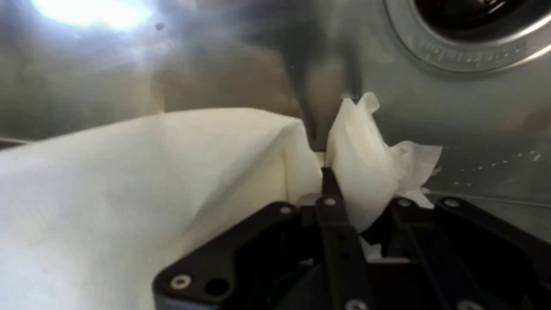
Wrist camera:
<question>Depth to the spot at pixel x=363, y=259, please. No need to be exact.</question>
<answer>9 centimetres, roughly.</answer>
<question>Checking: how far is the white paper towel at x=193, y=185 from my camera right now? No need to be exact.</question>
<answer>About 14 centimetres from the camera.</answer>
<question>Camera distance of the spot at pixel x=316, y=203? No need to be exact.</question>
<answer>Roughly 13 centimetres.</answer>
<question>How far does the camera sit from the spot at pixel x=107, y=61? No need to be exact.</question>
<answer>Approximately 15 centimetres.</answer>
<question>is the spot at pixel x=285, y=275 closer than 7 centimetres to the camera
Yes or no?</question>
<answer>No.</answer>
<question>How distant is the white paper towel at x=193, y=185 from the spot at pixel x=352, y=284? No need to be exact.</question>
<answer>About 8 centimetres.</answer>
